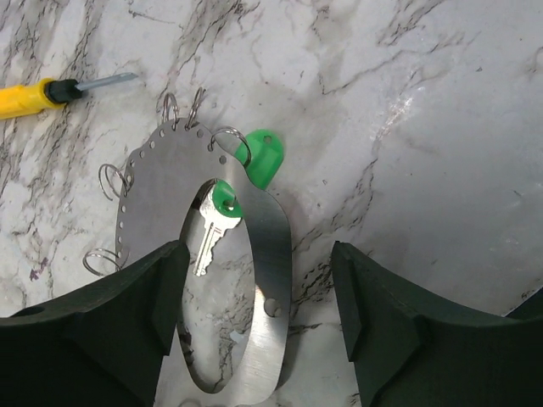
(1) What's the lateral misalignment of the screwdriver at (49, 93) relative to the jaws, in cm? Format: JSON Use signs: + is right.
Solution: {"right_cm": -13.3}
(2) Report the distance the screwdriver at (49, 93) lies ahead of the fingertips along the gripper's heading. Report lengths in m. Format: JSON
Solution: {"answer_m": 0.105}
